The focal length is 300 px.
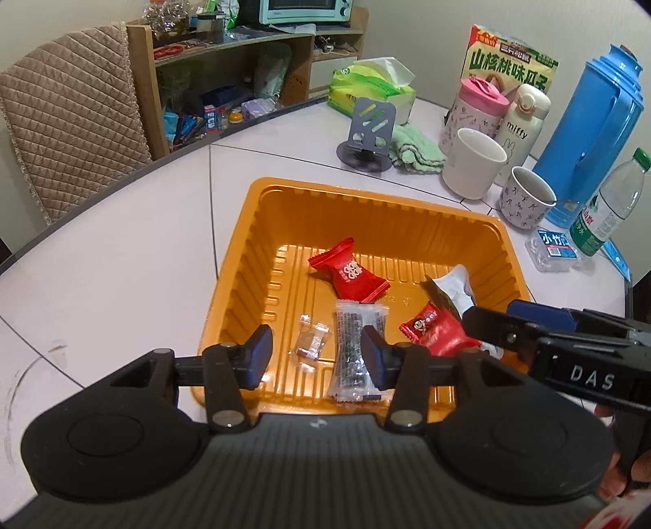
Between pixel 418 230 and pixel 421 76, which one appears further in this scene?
pixel 421 76

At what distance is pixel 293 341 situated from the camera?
25.6cm

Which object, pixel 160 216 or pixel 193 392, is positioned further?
pixel 160 216

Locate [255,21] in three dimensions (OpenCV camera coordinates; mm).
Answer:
(-216, -812, 799)

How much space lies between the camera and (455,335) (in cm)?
23.5

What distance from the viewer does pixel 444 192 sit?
42.2cm

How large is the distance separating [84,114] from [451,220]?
3.153 ft

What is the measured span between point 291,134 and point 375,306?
332 mm

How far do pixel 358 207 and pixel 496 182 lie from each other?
32.9 cm

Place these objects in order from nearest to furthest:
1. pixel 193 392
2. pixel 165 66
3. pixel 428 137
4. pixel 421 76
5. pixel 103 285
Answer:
pixel 193 392 < pixel 103 285 < pixel 428 137 < pixel 165 66 < pixel 421 76

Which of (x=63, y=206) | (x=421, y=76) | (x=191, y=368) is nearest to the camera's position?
(x=191, y=368)

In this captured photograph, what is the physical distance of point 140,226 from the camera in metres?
0.319

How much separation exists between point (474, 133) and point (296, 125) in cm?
29.6

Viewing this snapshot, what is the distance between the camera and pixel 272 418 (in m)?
0.061

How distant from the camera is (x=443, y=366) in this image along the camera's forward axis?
9.0 cm

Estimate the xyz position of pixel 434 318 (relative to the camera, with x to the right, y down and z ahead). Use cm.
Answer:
(10.6, 5.6, 26.0)

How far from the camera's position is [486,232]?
295 mm

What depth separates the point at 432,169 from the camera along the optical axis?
437 millimetres

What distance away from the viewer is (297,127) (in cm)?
48.3

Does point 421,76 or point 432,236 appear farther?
point 421,76

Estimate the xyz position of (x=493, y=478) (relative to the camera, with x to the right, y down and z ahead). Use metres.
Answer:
(0.032, 0.040, 0.037)

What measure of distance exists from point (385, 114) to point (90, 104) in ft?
2.713

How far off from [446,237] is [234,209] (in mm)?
244
